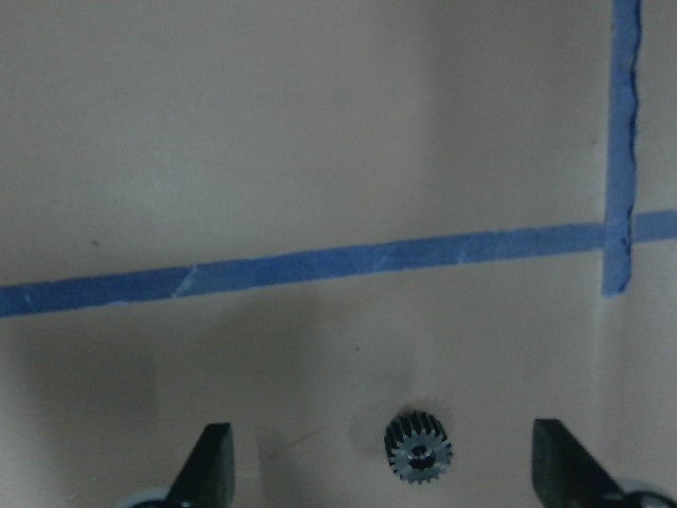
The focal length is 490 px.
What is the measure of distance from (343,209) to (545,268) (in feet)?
0.228

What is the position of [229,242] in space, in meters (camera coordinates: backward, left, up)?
(-0.151, 0.035, 0.004)

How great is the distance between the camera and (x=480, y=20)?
14.1 centimetres

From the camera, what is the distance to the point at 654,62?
14.7cm

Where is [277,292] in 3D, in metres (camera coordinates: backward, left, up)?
(-0.156, 0.020, -0.012)

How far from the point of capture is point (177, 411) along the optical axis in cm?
16.4

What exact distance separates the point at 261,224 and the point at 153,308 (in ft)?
0.142

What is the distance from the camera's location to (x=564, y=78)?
0.480 feet

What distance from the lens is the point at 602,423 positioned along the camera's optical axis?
0.582 ft

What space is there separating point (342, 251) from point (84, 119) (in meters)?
0.084

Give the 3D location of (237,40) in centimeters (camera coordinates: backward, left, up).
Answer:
(-13.7, 2.9, 6.0)

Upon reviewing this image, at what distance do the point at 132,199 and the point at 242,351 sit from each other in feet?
0.191

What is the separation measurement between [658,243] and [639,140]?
0.116 feet

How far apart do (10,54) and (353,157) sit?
0.325 ft

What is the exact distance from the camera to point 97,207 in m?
0.145

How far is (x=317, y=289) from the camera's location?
0.157 m

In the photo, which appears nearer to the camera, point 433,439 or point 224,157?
point 224,157

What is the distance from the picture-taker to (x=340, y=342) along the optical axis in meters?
0.162

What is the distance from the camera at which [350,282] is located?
15.7 centimetres

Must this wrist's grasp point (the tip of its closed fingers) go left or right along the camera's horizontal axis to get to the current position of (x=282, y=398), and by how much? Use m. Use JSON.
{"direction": "left", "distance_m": 0.032}

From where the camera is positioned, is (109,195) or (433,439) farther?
(433,439)

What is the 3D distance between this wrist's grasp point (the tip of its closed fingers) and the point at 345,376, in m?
0.021

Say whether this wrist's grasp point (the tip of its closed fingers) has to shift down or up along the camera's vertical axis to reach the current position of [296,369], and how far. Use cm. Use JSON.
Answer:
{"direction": "up", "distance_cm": 2.0}

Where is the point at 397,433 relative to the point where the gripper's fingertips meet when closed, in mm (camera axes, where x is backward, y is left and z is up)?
(-6, -7, -3)
